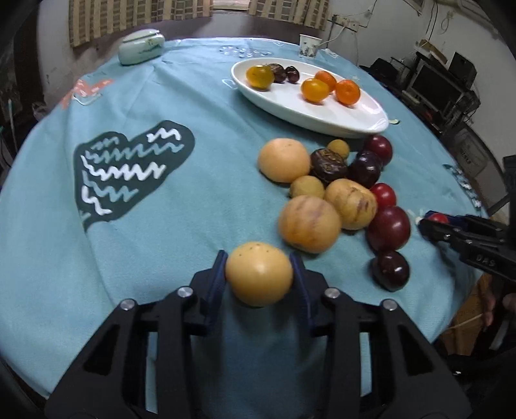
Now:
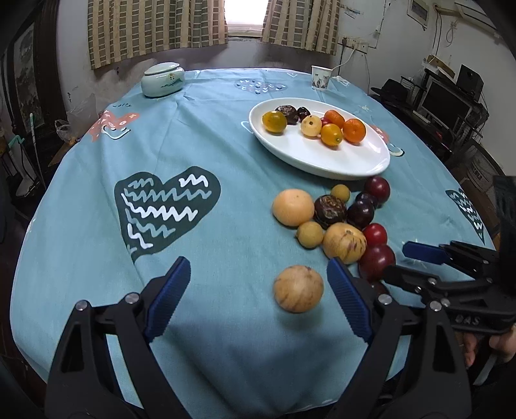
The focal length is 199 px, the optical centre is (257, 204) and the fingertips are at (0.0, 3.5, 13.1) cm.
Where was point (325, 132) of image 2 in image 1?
[317, 89]
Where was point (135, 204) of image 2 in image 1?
[96, 166]
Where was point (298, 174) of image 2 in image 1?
[287, 128]
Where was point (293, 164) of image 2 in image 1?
[282, 116]
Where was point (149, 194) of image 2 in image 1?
[112, 154]
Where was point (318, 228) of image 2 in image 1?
[317, 183]
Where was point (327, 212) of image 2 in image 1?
[326, 166]
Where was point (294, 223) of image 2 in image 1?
[287, 178]
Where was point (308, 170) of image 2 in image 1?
[300, 122]
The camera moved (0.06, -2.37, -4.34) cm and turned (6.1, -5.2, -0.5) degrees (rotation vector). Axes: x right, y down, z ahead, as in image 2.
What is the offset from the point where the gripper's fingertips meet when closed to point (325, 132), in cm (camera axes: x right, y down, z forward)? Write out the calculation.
Same point in image 1: (317, 89)
Lens distortion: too large to triangulate
Estimated depth ≈ 29.6 cm
Right of the camera ≈ 11.1 cm
Down from the camera ≈ -11.7 cm
From the fingertips = (right, down, depth) - fingertips = (11.1, -11.7, 29.6) - (0.0, 3.5, 13.1) = (11.1, -15.2, 16.5) cm
Between the fingers? no
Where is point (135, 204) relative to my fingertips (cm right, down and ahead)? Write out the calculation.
Same point in image 1: (96, 166)
Lens distortion: too large to triangulate
Estimated depth ≈ 21.2 cm
Right of the camera ≈ -15.1 cm
Down from the camera ≈ 0.0 cm
From the fingertips = (right, down, depth) - fingertips = (-15.1, 0.0, 21.2) - (0.0, 3.5, 13.1) = (-15.1, -3.5, 8.1) cm
Between the fingers? no
